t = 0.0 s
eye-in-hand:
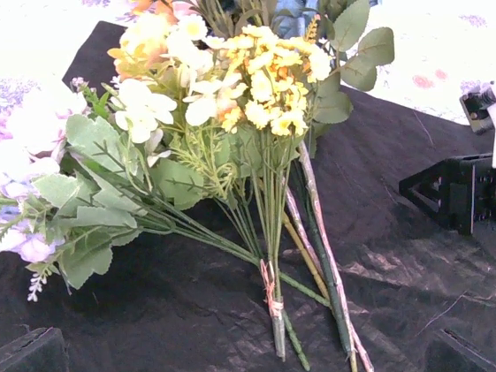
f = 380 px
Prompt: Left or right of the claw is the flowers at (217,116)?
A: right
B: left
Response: B

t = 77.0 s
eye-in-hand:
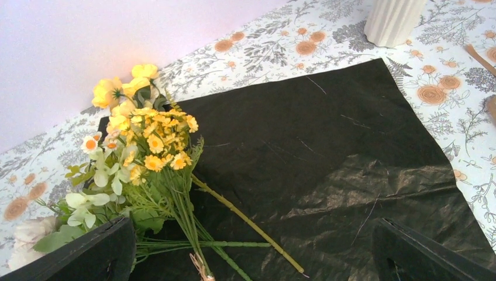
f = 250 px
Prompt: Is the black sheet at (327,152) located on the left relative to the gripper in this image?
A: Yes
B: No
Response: B

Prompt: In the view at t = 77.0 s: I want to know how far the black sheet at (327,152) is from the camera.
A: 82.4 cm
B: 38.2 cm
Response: B

